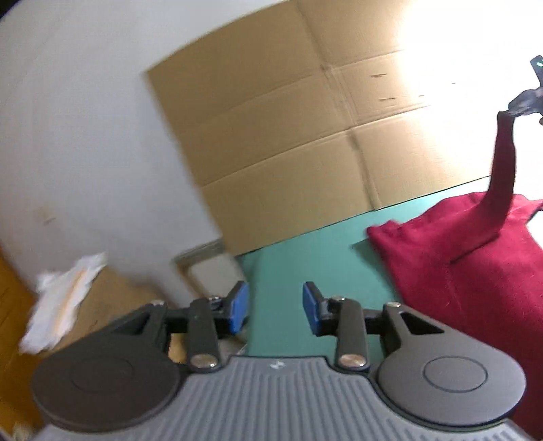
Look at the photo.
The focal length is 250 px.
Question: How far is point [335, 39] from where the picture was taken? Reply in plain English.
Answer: 20.2 inches, roughly.

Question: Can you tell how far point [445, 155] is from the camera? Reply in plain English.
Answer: 23.2 inches from the camera.

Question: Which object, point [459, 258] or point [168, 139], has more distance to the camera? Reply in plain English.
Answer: Looks like point [168, 139].

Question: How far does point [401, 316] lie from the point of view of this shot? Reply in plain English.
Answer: About 3.1 inches from the camera.

